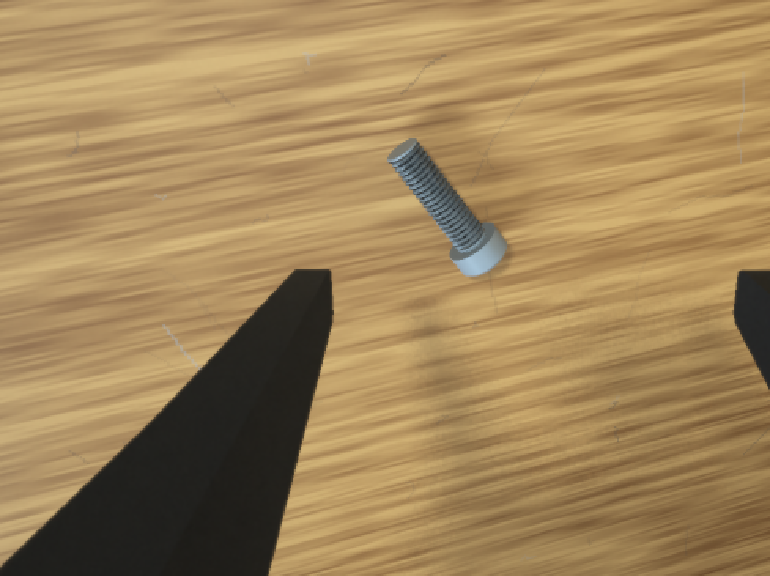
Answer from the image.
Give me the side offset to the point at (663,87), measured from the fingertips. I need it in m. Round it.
0.04 metres right
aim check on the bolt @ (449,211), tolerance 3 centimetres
yes
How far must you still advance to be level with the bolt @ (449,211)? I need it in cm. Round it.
approximately 6 centimetres
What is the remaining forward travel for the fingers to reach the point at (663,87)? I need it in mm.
approximately 84 millimetres
